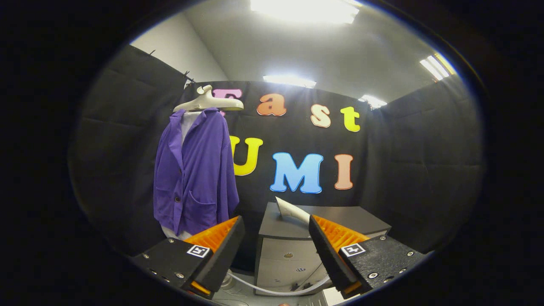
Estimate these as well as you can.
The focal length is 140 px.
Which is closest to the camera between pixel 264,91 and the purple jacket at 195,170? Pretty sure it's the purple jacket at 195,170.
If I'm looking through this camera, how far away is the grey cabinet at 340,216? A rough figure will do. I'd say 50 cm.
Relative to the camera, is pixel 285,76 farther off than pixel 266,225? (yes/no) Yes.
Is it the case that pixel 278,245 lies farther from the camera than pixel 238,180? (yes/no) No.
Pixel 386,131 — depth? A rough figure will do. Around 89 cm.
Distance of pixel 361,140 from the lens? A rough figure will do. It's 99 cm away.
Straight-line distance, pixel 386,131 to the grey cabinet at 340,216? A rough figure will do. Approximately 95 cm.
